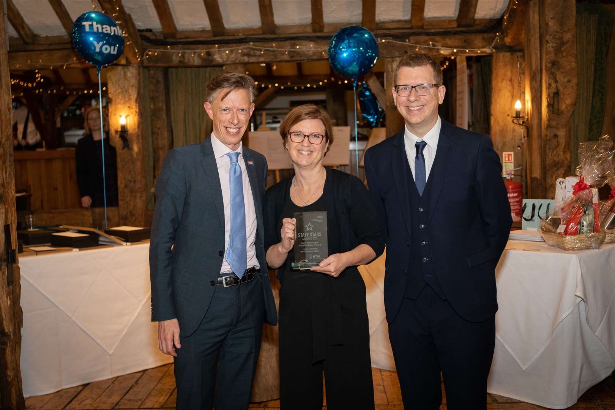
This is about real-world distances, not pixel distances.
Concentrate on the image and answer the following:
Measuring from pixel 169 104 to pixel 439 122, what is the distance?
739 cm

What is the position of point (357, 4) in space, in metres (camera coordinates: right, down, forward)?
(0.71, -2.82, 7.51)

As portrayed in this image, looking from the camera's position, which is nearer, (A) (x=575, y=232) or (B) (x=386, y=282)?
(B) (x=386, y=282)

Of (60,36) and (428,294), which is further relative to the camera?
(60,36)

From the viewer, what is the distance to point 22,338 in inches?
130

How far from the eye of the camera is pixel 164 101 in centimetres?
845

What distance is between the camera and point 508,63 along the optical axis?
744 centimetres

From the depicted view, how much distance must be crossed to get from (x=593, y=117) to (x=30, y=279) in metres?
7.12

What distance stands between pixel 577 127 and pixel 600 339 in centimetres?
510

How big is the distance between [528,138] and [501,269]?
13.8 feet

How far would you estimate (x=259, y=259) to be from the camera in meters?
2.20

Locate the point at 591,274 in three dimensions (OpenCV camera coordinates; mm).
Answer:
(1587, 387, 2984)

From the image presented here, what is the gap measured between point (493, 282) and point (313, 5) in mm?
6083

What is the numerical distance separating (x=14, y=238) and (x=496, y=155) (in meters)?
2.71

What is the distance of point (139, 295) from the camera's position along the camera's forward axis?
368 cm

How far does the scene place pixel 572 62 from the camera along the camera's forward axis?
5.88 m

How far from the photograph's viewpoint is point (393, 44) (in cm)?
755

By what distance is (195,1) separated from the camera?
24.5 feet

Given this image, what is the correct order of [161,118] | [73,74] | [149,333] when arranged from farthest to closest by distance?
[73,74] > [161,118] > [149,333]

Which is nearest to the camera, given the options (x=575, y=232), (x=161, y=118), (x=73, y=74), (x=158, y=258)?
(x=158, y=258)

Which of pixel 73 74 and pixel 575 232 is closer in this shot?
pixel 575 232

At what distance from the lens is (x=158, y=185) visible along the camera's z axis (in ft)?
6.79

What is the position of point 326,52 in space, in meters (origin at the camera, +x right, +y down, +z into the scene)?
(0.27, -2.18, 7.64)
